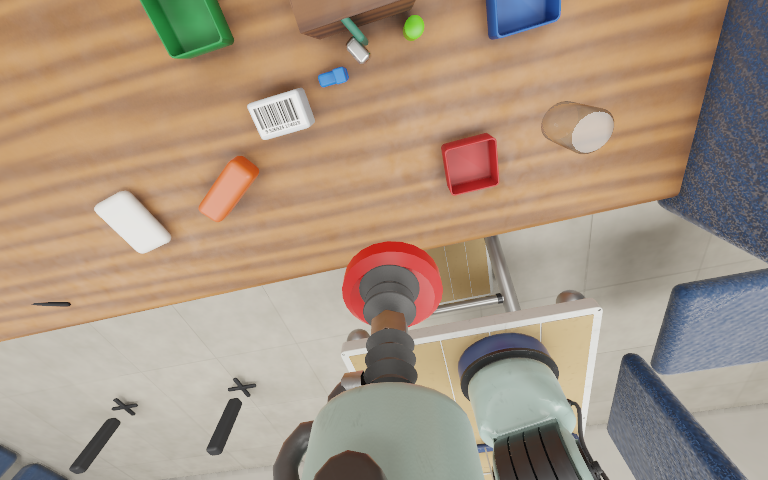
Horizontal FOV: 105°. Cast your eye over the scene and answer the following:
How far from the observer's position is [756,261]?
64.02 inches

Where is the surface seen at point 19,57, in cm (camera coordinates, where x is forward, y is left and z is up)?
(49.3, 60.0, 30.1)

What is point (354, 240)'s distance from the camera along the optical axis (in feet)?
2.20

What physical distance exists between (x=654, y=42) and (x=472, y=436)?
2.248 ft

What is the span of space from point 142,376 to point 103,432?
43.7 cm

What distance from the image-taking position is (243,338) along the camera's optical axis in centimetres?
195.5

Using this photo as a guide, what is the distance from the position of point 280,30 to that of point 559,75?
463 mm

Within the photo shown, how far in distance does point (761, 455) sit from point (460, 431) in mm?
3589

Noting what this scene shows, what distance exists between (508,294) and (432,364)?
0.57 m

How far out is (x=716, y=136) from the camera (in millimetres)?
512

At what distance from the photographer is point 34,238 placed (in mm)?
671

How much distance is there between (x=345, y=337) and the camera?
6.386 feet

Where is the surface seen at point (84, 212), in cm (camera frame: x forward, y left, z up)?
(63.7, 63.8, 5.9)

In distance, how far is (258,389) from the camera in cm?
223.9

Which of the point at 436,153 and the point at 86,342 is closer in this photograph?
the point at 436,153

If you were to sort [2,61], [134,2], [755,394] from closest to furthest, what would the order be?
[134,2], [2,61], [755,394]

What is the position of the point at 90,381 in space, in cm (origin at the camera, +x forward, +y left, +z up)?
(219.8, 215.7, -104.0)

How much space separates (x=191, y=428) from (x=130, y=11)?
3.09 meters

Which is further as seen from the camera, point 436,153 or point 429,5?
point 436,153

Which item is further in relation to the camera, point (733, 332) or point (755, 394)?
point (755, 394)

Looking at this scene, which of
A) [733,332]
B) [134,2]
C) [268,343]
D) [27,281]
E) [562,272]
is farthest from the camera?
[268,343]

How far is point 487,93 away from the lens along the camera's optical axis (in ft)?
1.70

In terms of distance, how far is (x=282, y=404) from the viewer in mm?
2338
